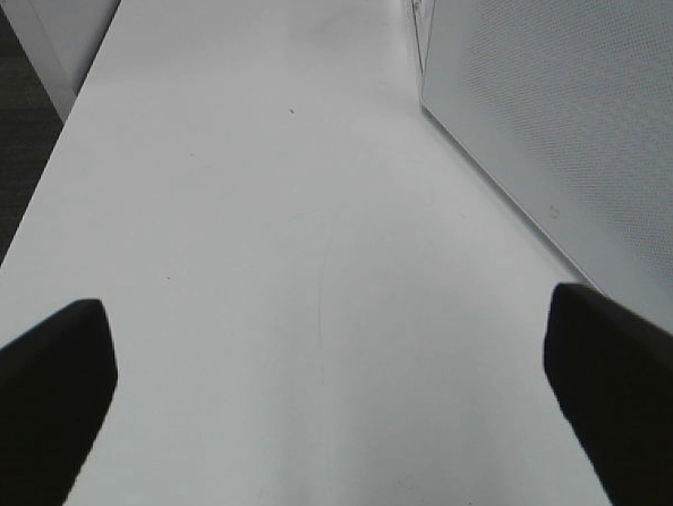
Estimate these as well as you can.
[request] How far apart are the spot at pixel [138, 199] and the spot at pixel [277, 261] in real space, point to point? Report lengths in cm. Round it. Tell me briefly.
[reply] About 14 cm apart.
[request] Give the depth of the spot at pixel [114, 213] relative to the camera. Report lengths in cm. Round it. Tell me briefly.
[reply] The spot at pixel [114, 213] sits about 46 cm away.
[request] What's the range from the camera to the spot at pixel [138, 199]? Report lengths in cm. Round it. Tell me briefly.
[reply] Depth: 47 cm.
